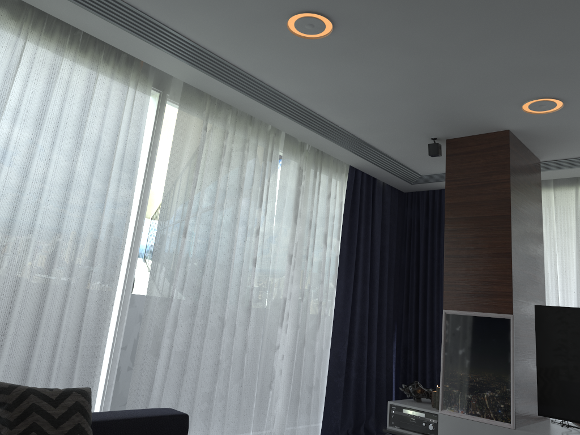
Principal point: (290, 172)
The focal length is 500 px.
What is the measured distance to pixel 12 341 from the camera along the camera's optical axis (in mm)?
2663

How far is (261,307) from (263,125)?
1484 mm

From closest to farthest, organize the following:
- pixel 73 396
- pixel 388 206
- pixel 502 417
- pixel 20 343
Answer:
1. pixel 73 396
2. pixel 20 343
3. pixel 502 417
4. pixel 388 206

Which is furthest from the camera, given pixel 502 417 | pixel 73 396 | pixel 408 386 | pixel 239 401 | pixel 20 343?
pixel 408 386

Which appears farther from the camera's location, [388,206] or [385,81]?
[388,206]

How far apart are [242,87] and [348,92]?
0.74m

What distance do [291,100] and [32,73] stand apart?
1.68 m

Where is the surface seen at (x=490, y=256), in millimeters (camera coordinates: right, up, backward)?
(1438, -599, -3593)

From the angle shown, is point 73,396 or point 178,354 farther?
point 178,354

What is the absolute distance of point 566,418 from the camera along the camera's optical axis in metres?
3.15

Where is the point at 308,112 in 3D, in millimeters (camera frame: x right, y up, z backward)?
(141, 459, -3835)

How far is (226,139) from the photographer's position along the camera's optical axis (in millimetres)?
3815

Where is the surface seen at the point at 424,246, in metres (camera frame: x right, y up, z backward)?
(1.47, -0.80, -5.46)

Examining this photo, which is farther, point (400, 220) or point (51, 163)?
point (400, 220)

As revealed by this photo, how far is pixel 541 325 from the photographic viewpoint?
3393mm

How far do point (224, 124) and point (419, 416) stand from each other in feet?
8.48

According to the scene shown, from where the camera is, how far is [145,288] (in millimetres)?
3443

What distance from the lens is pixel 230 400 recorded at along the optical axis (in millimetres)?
3643

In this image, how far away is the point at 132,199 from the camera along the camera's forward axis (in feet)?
10.6

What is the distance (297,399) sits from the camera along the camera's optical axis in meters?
4.13

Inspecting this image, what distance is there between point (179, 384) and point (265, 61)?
217 cm

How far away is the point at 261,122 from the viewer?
13.7 ft

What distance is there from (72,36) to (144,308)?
1.76m
